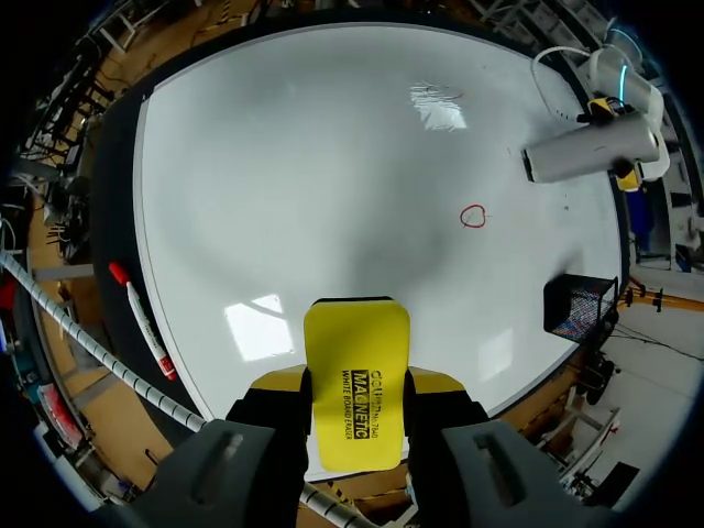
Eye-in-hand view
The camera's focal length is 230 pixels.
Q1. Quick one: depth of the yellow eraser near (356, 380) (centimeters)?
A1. It's roughly 9.3 cm from the lens.

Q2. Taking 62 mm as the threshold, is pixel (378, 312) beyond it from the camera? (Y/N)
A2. Y

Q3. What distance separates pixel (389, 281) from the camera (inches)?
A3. I'd estimate 8.2 in.

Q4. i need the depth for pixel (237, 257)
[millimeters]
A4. I'd estimate 188 mm.

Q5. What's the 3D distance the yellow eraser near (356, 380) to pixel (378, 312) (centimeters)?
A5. 3.1 cm

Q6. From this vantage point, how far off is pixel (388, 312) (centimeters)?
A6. The depth is 9.5 cm.

